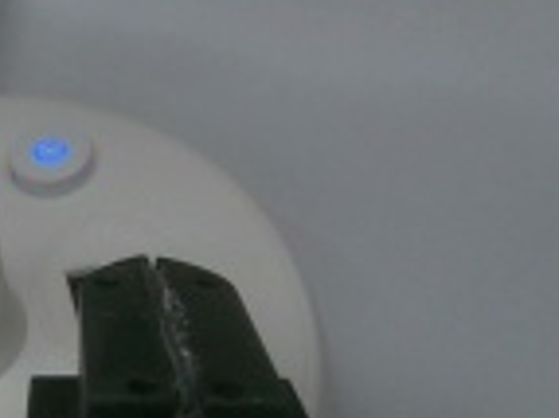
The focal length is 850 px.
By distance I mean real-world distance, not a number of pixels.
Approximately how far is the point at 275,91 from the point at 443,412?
9.0cm

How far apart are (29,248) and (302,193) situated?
73 millimetres

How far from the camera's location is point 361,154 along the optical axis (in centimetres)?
20.5

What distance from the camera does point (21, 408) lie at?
0.118 metres

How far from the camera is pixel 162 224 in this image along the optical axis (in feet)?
0.482

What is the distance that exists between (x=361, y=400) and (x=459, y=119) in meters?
0.081

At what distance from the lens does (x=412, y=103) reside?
21.8 cm

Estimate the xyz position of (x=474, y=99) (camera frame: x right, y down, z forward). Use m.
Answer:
(0.044, -0.025, 0.221)

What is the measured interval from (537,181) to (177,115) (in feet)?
0.264

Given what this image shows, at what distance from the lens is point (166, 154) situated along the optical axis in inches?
6.23

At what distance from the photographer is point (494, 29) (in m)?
0.239

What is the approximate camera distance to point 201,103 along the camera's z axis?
0.692 ft

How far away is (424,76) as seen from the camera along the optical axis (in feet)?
0.737

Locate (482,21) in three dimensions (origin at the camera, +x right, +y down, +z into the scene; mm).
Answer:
(49, -47, 241)

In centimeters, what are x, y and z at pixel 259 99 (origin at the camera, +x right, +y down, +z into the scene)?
(-0.6, -2.6, 21.4)

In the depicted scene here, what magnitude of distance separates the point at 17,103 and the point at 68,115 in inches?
0.44

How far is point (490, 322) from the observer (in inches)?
7.00
